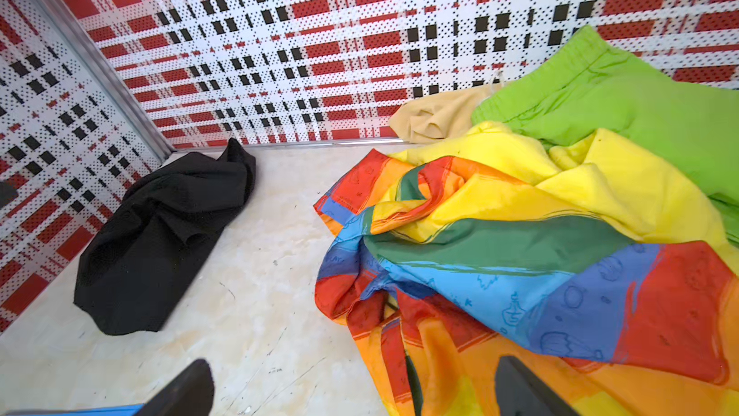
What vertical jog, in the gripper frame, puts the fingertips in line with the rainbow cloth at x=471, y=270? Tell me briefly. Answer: Shift 6.1 cm down.
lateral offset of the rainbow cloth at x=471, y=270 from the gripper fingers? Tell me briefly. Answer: Approximately 9.1 cm to the right.
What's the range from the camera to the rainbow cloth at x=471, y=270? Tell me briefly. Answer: The camera is 23.4 cm from the rainbow cloth at x=471, y=270.
